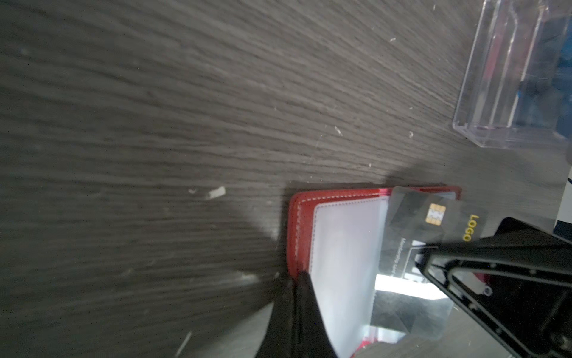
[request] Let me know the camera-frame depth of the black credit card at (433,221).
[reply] Roughly 0.11 m from the viewpoint.
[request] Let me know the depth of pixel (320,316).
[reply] Roughly 0.07 m from the viewpoint.
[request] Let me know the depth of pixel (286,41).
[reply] Roughly 0.08 m from the viewpoint.
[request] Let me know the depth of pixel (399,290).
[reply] Roughly 0.12 m from the viewpoint.
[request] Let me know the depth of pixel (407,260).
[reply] Roughly 0.12 m from the viewpoint.
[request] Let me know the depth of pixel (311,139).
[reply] Roughly 0.09 m from the viewpoint.
